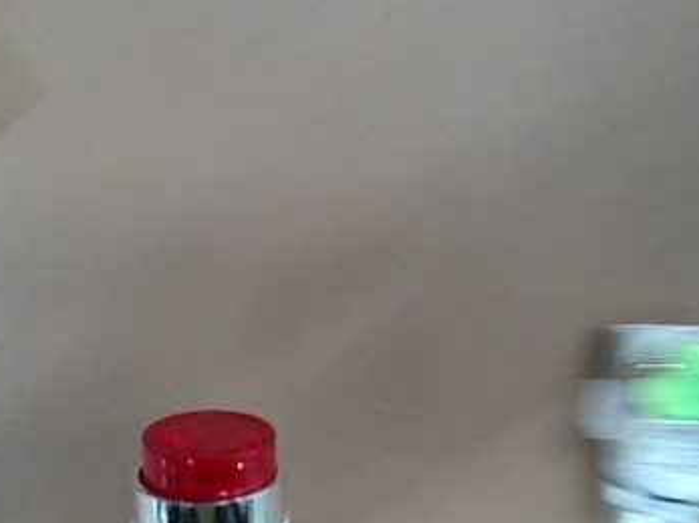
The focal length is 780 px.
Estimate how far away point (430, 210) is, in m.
0.200
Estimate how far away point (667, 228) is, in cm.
20.4
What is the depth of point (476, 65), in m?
0.189
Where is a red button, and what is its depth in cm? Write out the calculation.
Pixel: (202, 455)
Edge pixels: (144, 456), (274, 456)
Apparent span = 274 − 144 = 130 px
True span ≈ 2.3 cm
Distance from the camera = focal length × true span / apparent span = 780 × 2.3 / 130 = 13.8 cm
